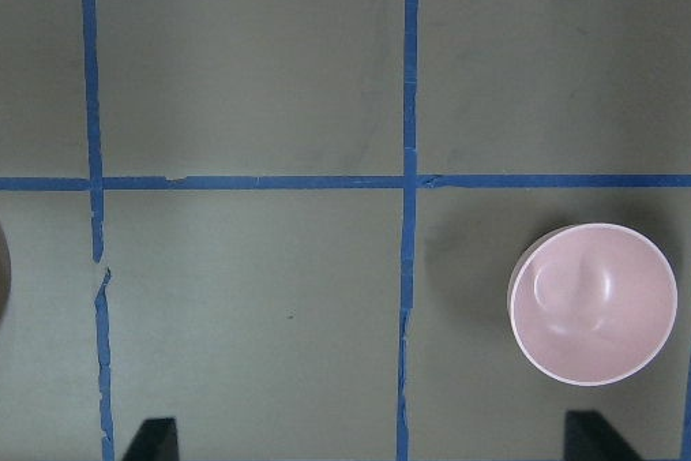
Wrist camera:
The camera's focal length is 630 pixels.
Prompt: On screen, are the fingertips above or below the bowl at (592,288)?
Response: Below.

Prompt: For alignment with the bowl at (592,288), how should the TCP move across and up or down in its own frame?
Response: Right 7.9 in, down 1.9 in.

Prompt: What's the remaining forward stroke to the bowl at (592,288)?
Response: About 13.5 in.

